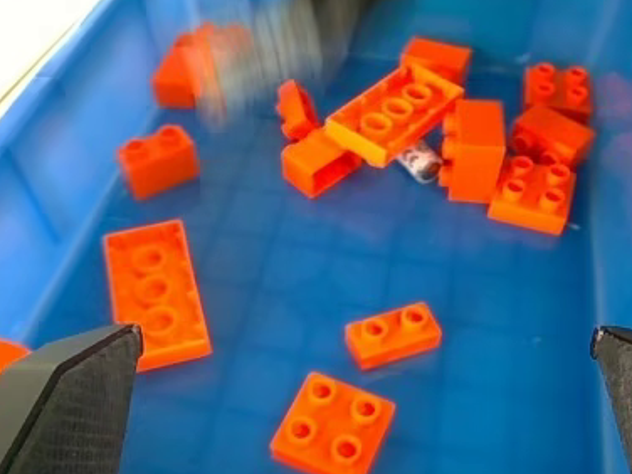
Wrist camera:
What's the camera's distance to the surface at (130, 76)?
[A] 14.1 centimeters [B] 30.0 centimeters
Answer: B
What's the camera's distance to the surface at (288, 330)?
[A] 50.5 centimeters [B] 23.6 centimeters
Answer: B
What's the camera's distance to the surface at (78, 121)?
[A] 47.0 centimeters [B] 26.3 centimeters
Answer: B
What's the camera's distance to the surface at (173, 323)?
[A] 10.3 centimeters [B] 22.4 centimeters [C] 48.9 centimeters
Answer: B
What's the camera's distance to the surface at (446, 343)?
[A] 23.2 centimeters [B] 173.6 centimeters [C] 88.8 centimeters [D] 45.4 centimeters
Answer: A
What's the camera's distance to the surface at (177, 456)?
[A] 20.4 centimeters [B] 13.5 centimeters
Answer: A
